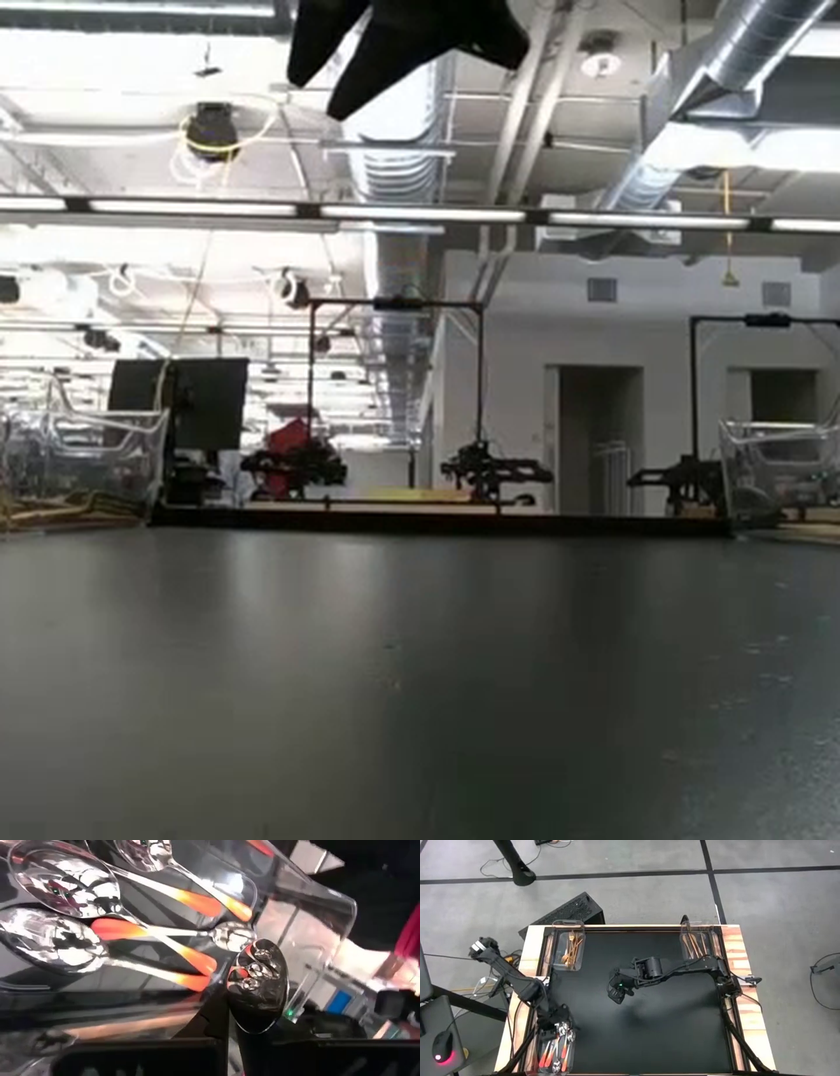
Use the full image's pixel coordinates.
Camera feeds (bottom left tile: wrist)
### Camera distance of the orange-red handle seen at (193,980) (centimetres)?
26.7

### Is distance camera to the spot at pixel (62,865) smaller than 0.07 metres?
No.

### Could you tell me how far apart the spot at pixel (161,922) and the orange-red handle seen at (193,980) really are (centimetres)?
9.0

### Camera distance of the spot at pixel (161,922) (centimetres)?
20.6

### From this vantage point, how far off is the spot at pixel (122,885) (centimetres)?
16.8

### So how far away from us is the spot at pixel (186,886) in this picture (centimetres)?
20.1

